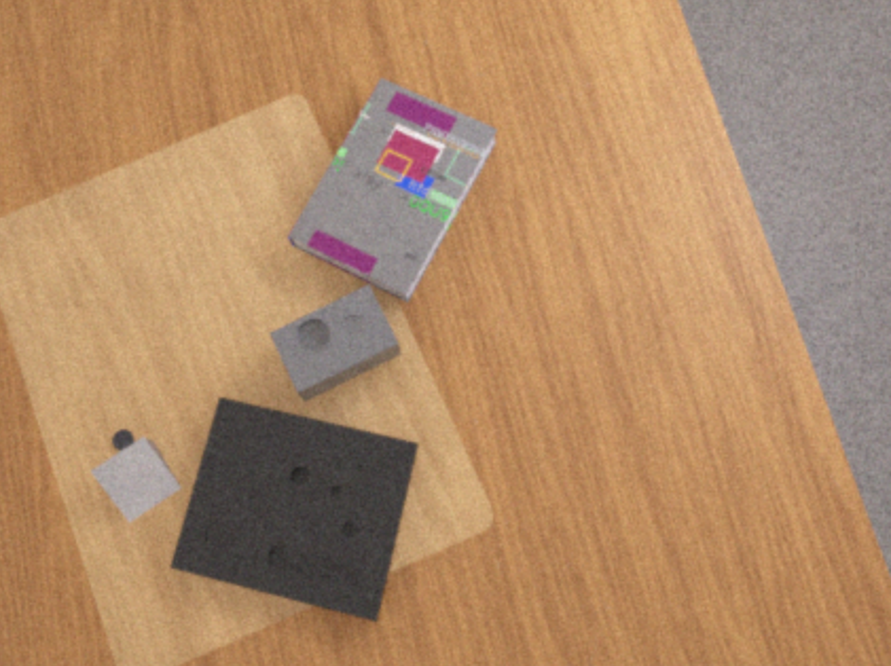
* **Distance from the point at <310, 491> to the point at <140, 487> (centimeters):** 15.2
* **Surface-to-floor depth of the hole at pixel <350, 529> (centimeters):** 0.9
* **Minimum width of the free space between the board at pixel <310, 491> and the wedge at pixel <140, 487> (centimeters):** 1.4
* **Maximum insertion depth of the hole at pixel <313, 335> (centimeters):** 0.8
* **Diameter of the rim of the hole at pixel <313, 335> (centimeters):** 3.0
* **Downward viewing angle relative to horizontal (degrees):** 75
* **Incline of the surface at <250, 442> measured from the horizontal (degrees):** 0
